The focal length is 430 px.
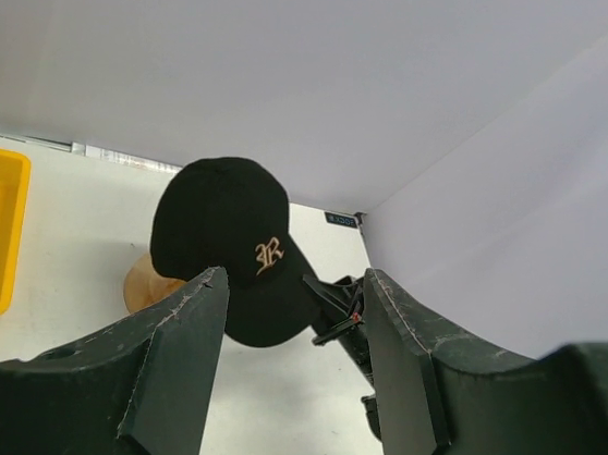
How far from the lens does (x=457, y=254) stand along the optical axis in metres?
0.960

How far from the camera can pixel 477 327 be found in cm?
89.6

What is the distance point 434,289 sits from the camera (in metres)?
0.992

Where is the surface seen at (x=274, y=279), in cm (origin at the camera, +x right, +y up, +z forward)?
(-3.6, -6.3, 52.2)

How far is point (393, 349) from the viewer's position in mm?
92

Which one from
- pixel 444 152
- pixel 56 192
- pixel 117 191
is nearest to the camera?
pixel 56 192

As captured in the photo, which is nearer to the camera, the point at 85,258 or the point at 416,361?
the point at 416,361

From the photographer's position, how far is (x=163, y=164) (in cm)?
86.1

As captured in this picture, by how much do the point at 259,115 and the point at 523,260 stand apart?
0.589 m

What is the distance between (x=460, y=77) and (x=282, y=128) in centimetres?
35.4

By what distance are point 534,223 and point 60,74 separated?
0.875m

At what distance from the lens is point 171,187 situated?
1.677ft

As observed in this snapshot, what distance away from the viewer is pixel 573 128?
0.799 m

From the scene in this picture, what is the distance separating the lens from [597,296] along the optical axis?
0.731m

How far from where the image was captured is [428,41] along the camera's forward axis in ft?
2.375

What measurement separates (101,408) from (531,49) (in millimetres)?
918

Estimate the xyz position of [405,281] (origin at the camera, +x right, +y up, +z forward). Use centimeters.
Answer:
(25.3, -13.4, 105.7)

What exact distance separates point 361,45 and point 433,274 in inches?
21.64

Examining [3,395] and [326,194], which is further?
[326,194]

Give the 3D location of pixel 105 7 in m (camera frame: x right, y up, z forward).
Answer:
(-0.267, 0.296, 0.573)

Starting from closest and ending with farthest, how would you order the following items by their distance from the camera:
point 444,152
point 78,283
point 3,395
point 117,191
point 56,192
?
point 3,395 → point 78,283 → point 56,192 → point 117,191 → point 444,152

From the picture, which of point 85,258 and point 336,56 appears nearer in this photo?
point 85,258

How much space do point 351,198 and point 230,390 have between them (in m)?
0.595
